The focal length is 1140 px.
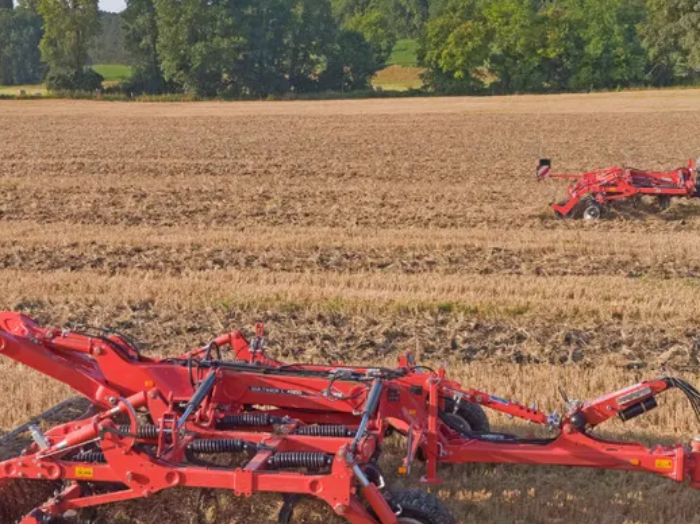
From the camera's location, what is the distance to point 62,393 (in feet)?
24.7

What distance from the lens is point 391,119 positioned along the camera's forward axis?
140 ft

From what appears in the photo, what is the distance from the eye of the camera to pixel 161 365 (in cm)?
547

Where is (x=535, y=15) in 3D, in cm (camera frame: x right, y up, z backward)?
(1082, 1437, -6595)

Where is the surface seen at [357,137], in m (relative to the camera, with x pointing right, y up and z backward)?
(0.23, 3.72, -33.79)

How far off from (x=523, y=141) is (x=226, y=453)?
27.2 metres

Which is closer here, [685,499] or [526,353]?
[685,499]

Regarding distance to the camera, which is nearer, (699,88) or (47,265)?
(47,265)

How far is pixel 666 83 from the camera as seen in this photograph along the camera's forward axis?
65156 millimetres

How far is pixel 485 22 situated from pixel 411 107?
1470 centimetres

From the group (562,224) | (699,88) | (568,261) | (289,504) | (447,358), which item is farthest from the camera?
(699,88)

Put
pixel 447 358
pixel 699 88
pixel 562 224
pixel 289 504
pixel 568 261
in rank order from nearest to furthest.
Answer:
pixel 289 504
pixel 447 358
pixel 568 261
pixel 562 224
pixel 699 88

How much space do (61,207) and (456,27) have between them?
50332mm

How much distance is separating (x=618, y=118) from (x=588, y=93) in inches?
680

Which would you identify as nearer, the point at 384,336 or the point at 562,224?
the point at 384,336

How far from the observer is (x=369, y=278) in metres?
11.7

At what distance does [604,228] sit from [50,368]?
35.4 ft

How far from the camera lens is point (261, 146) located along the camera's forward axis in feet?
98.3

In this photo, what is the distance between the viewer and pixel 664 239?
1393cm

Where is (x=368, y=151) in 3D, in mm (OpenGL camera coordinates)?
(454, 2717, -28012)

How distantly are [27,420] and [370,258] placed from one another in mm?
6884

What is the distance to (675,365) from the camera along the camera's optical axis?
8519 mm

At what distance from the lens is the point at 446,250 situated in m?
13.5
